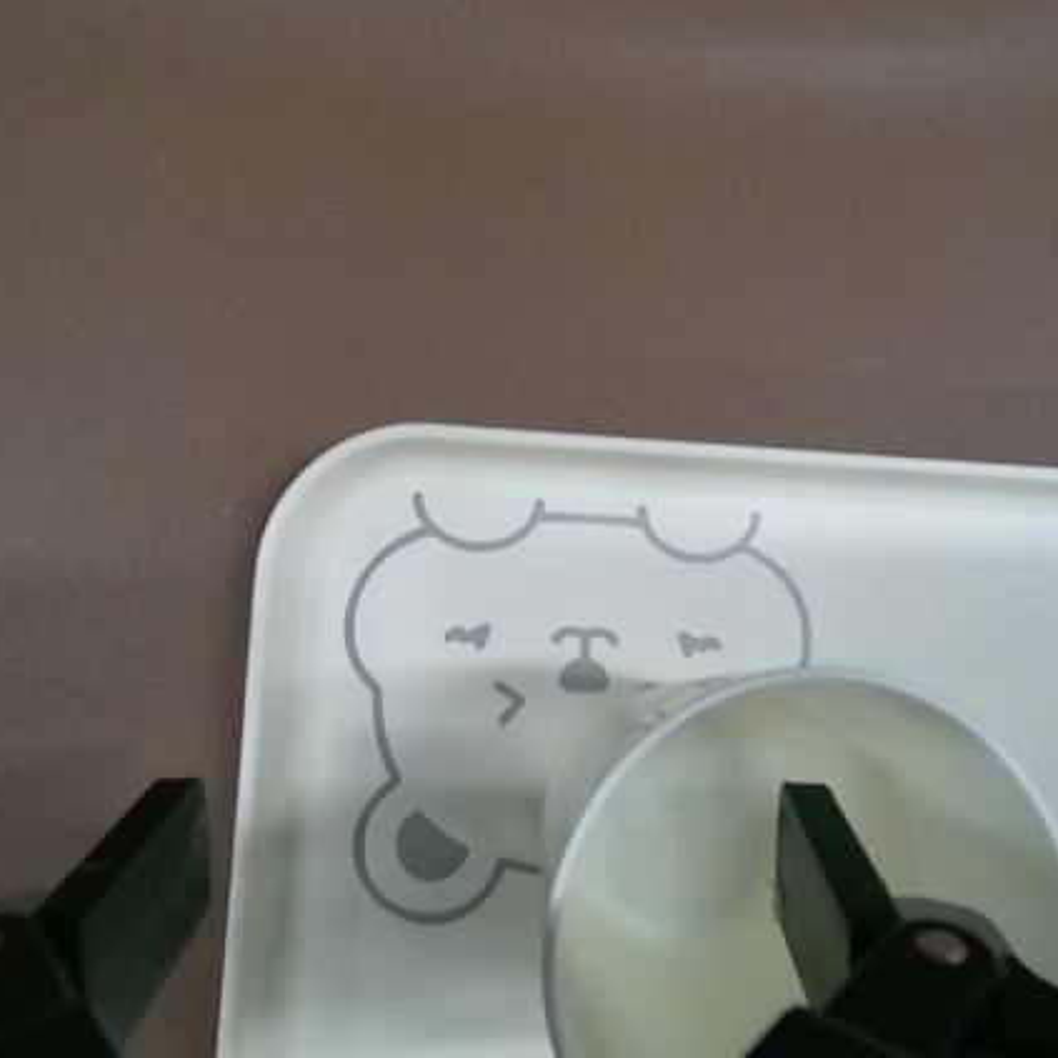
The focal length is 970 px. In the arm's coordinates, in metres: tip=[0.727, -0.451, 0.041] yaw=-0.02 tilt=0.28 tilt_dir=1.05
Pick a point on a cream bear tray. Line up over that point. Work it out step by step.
Cream bear tray: at (463, 584)
Spot straight below the gripper: (478, 792)
Gap right in the image ≈ -0.003 m
Gap up in the image ≈ 0.044 m
Image right, in the arm's axes = (cos(yaw), sin(yaw)) = (cos(-0.02), sin(-0.02)) = (1.000, -0.020)
Image up, in the arm's axes = (-sin(yaw), cos(yaw)) = (0.020, 1.000)
Move = gap right · image right + gap up · image up = -0.003 · (1.000, -0.020) + 0.044 · (0.020, 1.000) = (-0.002, 0.044) m
New position = tip + move = (0.727, -0.451) + (-0.002, 0.044) = (0.725, -0.407) m
Distance to move = √((-0.002)² + 0.044²) = 0.044 m
Lined up already (within 0.02 m)? 0.044 ≥ 0.02, so no
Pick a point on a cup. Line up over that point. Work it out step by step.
Cup: at (664, 944)
Spot straight below the gripper: (478, 792)
Gap right in the image ≈ 0.040 m
Gap up in the image ≈ -0.033 m
Image right, in the arm's axes = (cos(yaw), sin(yaw)) = (cos(-0.02), sin(-0.02)) = (1.000, -0.020)
Image up, in the arm's axes = (-sin(yaw), cos(yaw)) = (0.020, 1.000)
Move = gap right · image right + gap up · image up = 0.040 · (1.000, -0.020) + (-0.033) · (0.020, 1.000) = (0.039, -0.034) m
New position = tip + move = (0.727, -0.451) + (0.039, -0.034) = (0.766, -0.485) m
Distance to move = √(0.039² + (-0.034)²) = 0.052 m
Lined up already (within 0.02 m)? 0.052 ≥ 0.02, so no
